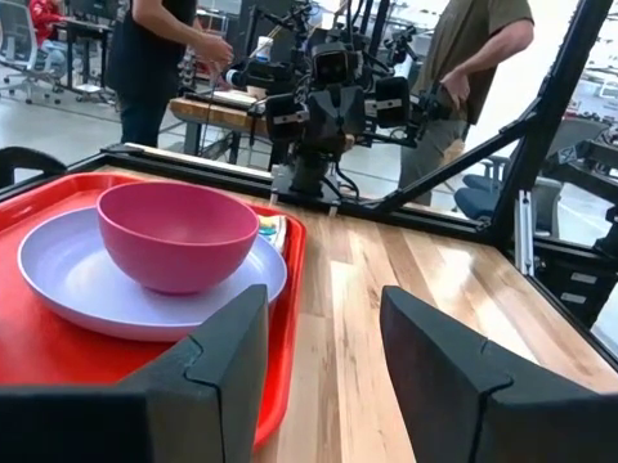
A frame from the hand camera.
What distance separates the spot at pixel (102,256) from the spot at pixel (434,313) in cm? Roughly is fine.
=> 42 centimeters
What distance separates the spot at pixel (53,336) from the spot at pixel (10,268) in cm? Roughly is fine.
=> 12 centimeters
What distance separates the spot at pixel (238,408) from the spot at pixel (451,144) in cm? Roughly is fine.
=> 192 centimeters
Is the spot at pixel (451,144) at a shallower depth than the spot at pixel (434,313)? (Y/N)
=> N
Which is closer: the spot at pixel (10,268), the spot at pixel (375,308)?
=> the spot at pixel (10,268)
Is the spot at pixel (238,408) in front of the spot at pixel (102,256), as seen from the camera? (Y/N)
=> Y
